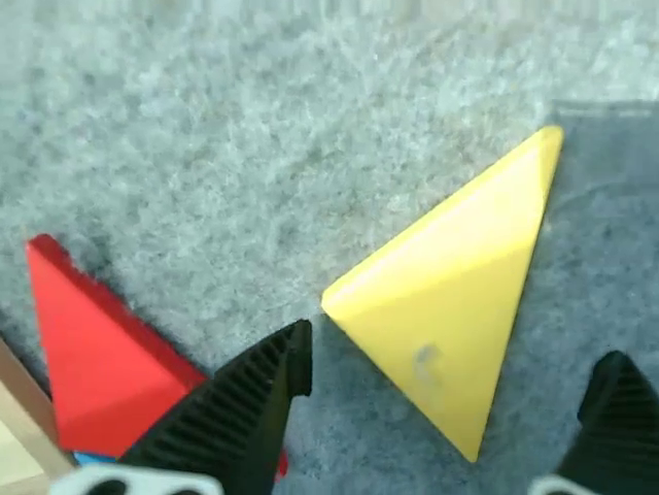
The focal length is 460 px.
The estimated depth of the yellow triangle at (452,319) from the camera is 12 cm.
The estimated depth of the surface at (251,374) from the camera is 10 cm.
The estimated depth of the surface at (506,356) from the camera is 13 cm.
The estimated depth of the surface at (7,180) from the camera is 12 cm.
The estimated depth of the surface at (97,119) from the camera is 11 cm.
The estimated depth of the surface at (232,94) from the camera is 11 cm.
